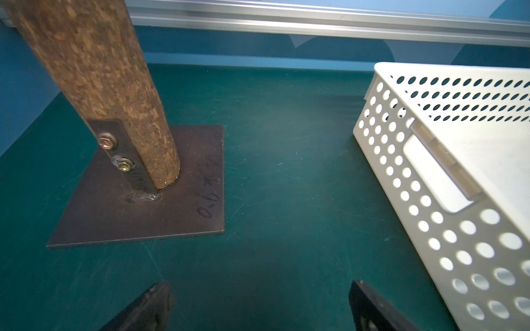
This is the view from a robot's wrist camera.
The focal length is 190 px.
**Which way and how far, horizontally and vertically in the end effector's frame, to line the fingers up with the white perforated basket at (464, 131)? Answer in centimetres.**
You'd move 28.9 centimetres right and 2.7 centimetres up.

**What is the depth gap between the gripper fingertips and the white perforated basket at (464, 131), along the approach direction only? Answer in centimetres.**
20.3 centimetres or so.

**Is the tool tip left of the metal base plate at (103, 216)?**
No

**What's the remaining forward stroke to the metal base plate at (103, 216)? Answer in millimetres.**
68 millimetres in the pointing direction.

